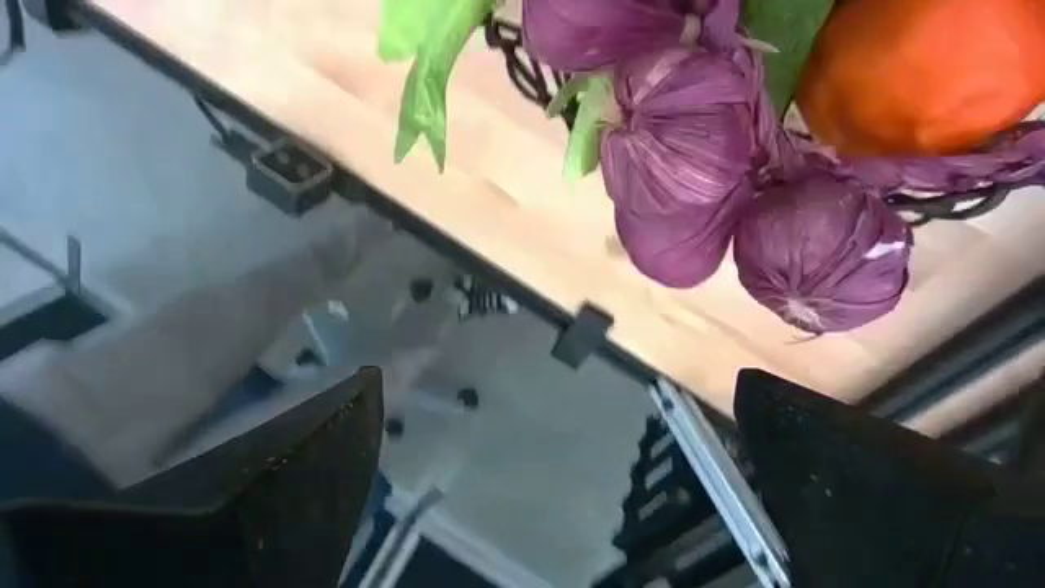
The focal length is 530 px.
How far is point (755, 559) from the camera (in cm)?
33.9
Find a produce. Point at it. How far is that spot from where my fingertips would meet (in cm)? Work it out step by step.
Where the fingertips would meet: pixel (570, 387), depth ≈ 10.9 cm
Produce: pixel (822, 242), depth ≈ 15.2 cm
Forward = object depth - fingertip depth = 15.2 - 10.9 = 4.3 cm
Right of the fingertips ≈ 7.8 cm
Down from the fingertips ≈ -3.5 cm
Distance = sqrt(forward^2 + right^2 + down^2) = sqrt(4.3^2 + 7.8^2 + (-3.5)^2) = 9.6 cm
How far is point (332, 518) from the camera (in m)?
0.079
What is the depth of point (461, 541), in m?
2.043
